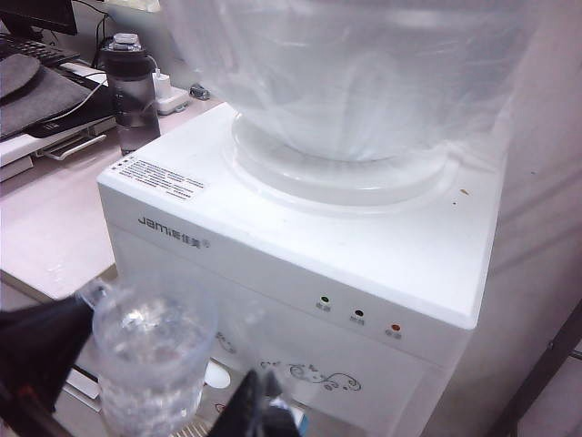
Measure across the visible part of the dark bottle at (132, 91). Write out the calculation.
True size: about 6.6 cm
Edges: (112, 95), (154, 87)
Size in pixels = sqrt((154 - 112)^2 + (95 - 87)^2) = 43 px
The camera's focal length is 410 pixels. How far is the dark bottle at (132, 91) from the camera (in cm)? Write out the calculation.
Depth = focal length * true size / size in pixels = 410 * 6.6 / 43 = 62.9 cm
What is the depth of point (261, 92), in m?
0.255
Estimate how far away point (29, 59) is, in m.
0.762
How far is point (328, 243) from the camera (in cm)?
28.4
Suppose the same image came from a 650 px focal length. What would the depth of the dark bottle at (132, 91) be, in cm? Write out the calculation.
Depth = focal length * true size / size in pixels = 650 * 6.6 / 43 = 99.8 cm
